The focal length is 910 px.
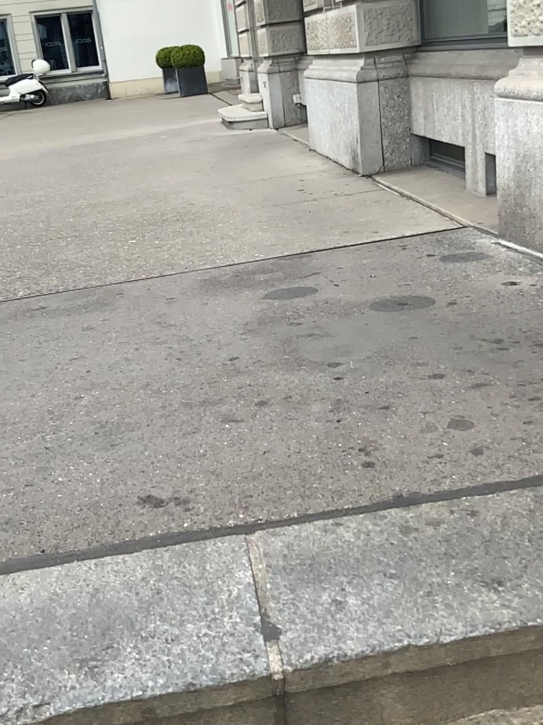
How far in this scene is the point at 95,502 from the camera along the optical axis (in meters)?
1.64

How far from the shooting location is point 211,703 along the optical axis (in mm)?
1173

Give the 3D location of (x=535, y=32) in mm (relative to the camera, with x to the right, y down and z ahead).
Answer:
(870, -1087, 2947)

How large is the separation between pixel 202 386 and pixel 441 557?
1005mm

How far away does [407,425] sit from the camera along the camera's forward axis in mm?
1826

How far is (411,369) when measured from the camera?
2150 mm

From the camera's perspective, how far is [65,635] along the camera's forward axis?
126 cm

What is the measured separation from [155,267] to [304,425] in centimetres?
212

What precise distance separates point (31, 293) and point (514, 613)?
288 cm

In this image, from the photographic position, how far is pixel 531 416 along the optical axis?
5.87ft

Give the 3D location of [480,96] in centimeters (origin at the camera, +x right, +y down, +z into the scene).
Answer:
(96, -122, 413)

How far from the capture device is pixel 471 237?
12.0ft

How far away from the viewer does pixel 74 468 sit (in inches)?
71.3

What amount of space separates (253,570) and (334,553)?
0.12m

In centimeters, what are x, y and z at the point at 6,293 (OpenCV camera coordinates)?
(-111, -29, 379)

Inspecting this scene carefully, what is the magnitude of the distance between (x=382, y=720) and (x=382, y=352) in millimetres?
1196

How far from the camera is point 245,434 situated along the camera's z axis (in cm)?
189
